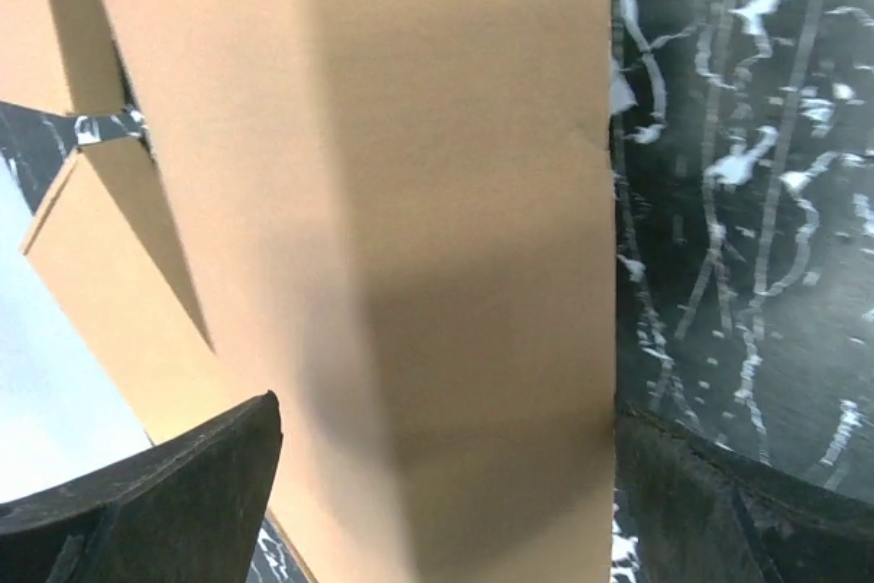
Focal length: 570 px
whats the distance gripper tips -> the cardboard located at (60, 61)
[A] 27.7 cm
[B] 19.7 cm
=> [A]
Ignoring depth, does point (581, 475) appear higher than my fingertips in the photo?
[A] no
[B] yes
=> [A]
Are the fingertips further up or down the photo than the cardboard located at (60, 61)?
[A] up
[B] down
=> [B]
